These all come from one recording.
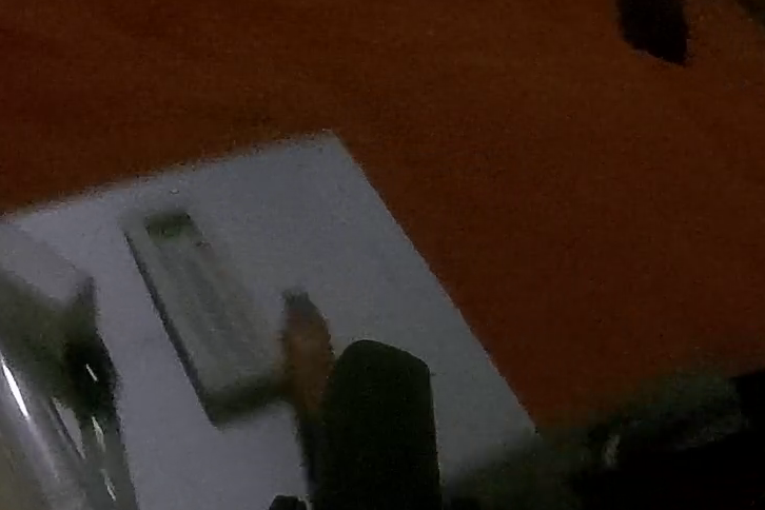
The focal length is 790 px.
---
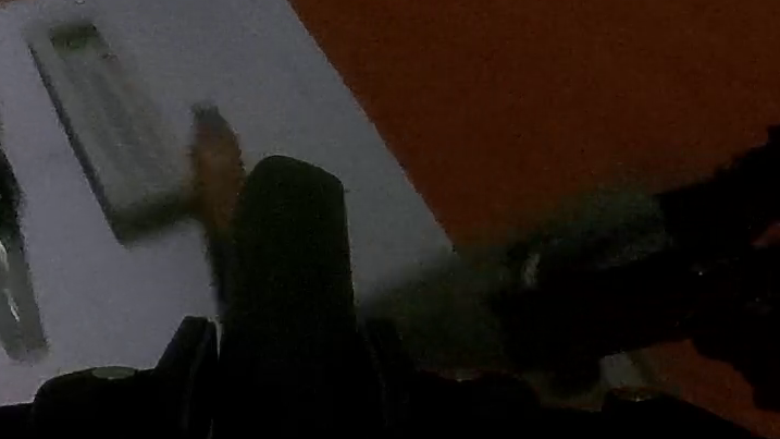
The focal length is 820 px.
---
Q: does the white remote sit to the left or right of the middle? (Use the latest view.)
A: left
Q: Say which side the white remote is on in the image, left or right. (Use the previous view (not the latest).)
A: left
